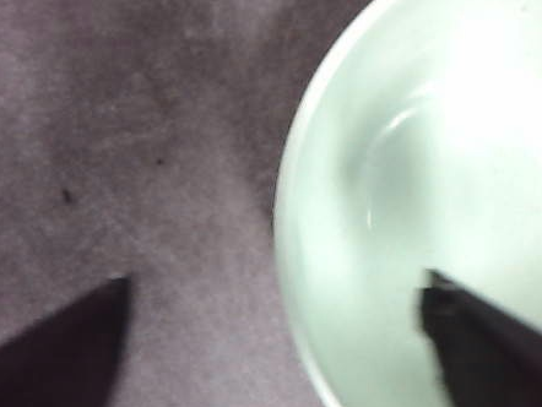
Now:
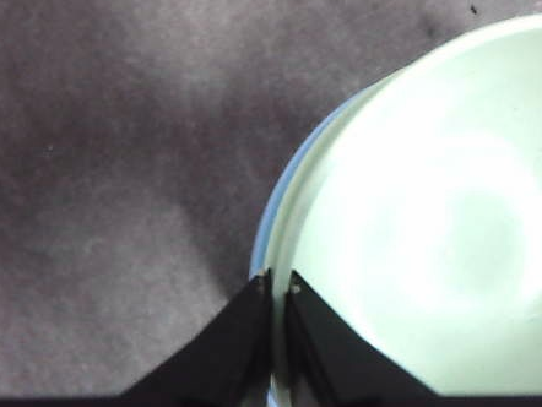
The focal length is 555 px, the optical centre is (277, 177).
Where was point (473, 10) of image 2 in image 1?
out of view
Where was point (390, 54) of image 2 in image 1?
out of view
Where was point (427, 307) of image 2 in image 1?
out of view
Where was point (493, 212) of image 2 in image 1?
out of view
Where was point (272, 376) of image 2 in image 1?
on the gripper
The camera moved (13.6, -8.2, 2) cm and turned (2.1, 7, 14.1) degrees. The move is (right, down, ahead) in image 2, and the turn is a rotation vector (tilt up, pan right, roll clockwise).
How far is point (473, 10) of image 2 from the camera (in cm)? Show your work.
Match in image 1: out of view, so can't triangulate
Estimated depth ≈ 24.3 cm
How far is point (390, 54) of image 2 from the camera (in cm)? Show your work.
Match in image 1: out of view, so can't triangulate
Estimated depth ≈ 22.9 cm
